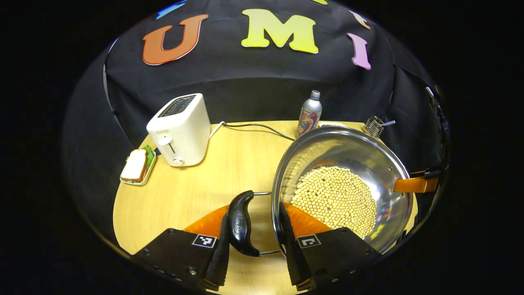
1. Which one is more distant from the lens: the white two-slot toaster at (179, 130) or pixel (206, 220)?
white two-slot toaster at (179, 130)
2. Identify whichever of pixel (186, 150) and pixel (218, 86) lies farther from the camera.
pixel (218, 86)
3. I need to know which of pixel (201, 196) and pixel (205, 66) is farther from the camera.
pixel (205, 66)
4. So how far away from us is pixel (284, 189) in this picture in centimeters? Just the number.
15.8
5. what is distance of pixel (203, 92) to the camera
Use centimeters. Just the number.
44.8
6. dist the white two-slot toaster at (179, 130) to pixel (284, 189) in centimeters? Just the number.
24.3
